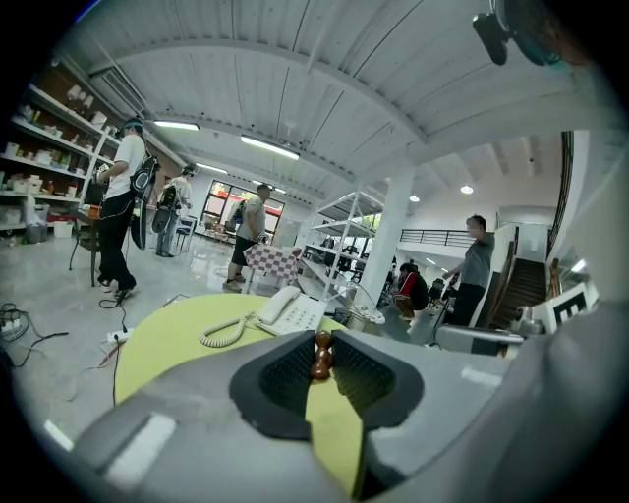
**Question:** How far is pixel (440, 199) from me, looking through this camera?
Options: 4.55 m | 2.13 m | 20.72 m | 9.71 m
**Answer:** 4.55 m

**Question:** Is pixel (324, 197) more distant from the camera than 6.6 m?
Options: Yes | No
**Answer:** No

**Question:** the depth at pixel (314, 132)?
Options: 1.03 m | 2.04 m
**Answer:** 2.04 m

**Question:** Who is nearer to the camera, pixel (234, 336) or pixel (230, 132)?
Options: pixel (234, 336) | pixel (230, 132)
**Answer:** pixel (234, 336)

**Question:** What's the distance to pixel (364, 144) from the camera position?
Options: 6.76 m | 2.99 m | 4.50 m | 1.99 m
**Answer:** 1.99 m

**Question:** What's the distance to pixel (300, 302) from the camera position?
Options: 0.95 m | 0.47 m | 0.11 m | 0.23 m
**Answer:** 0.47 m

